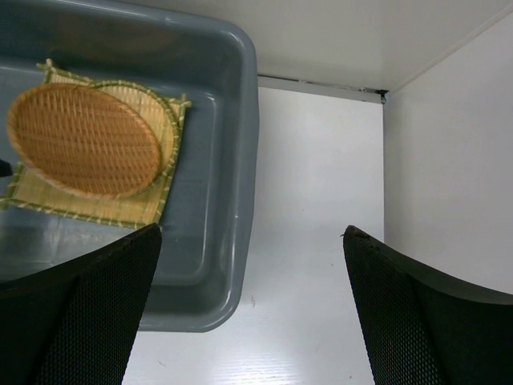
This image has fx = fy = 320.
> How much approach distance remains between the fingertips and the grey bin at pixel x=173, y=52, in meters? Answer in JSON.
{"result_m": 0.339}
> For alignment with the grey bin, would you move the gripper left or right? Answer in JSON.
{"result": "left"}
